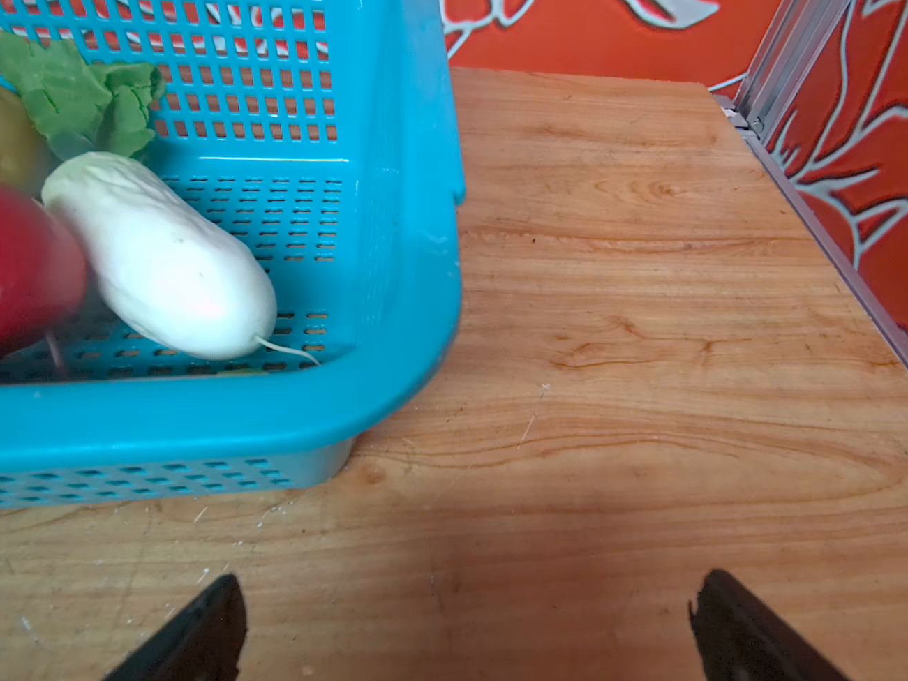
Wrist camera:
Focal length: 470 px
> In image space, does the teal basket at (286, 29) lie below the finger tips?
No.
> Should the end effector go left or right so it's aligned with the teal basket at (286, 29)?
Left, that's it.
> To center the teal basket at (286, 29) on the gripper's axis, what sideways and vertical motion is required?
The gripper should go 9.5 cm to the left and 10.7 cm up.
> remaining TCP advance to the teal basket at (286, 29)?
Estimated 22.8 cm.
